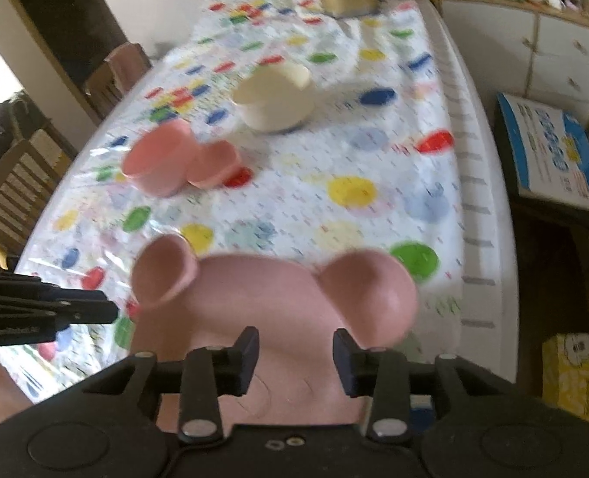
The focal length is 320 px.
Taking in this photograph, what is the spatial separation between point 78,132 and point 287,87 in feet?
7.343

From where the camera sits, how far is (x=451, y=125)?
0.341 m

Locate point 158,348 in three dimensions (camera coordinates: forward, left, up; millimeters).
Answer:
(245, 115, -91)

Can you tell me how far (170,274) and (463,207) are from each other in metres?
0.280

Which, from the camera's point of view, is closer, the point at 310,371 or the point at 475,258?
the point at 310,371

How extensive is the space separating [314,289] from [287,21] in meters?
0.713

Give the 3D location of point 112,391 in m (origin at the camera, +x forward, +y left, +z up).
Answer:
(0.069, 0.049, -0.040)

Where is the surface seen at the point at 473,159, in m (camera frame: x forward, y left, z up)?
(0.309, -0.196, 0.090)

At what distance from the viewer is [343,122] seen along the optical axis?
0.396 meters

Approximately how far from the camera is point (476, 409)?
0.179 feet

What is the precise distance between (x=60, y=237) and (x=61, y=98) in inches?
81.13

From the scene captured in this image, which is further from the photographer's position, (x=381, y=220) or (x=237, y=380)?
(x=381, y=220)

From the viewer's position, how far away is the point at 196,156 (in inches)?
15.64

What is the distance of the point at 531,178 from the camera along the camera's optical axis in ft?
1.945

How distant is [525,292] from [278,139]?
94.0 centimetres

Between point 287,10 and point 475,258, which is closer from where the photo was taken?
point 475,258

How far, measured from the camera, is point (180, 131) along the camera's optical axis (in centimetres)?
42.3

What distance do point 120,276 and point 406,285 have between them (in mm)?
324

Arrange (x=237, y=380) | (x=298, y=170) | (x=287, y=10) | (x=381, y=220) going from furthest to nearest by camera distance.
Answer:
(x=287, y=10), (x=298, y=170), (x=381, y=220), (x=237, y=380)

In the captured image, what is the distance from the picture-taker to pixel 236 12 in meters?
0.820

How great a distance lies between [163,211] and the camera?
1.271 feet

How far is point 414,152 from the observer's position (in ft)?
1.107

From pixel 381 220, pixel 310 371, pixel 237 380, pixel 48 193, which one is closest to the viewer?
pixel 237 380
